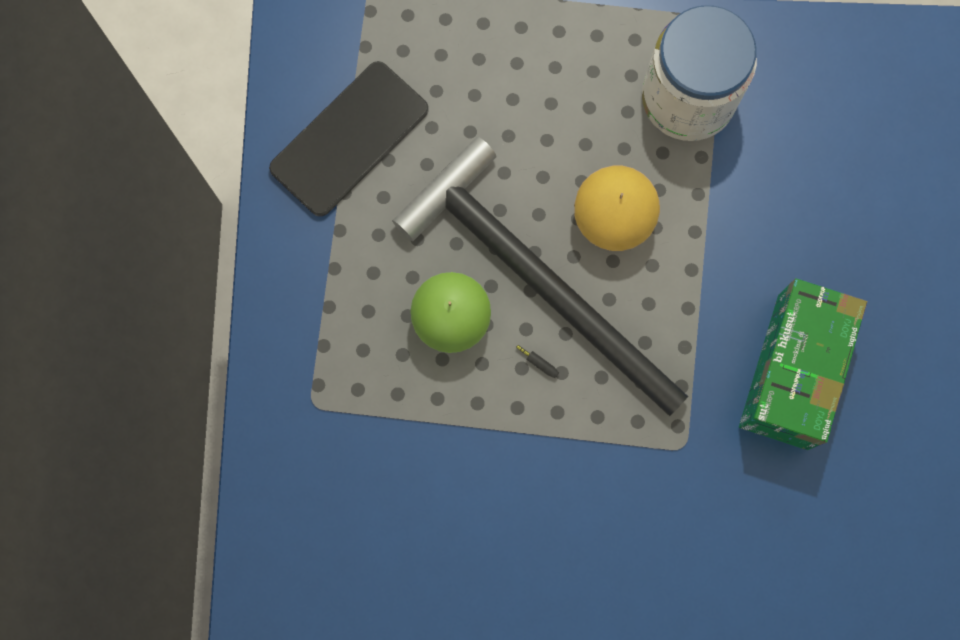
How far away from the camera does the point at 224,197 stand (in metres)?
2.107

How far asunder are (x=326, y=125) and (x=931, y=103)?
567 mm

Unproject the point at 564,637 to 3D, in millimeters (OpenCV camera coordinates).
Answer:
(74, 276, 1171)

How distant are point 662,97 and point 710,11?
8.4 cm

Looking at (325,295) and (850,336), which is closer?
(850,336)

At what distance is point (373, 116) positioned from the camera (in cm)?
125.0

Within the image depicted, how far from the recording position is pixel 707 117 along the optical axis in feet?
3.890

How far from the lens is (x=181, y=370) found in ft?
6.104

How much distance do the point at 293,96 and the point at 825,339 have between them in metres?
0.535

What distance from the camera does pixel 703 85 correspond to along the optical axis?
3.743 ft

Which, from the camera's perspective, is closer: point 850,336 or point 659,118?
point 850,336

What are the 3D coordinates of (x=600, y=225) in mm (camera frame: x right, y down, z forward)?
(105, -83, 1177)

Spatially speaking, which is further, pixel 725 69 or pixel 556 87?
pixel 556 87

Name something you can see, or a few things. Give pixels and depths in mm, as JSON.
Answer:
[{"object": "phone", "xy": [349, 138], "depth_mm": 1246}, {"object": "jar", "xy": [699, 72], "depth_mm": 1143}]

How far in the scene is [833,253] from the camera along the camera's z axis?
1.236 meters

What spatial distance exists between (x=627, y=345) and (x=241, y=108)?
1.129m

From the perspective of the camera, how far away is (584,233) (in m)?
1.198

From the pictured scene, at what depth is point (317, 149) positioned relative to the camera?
124.4 centimetres
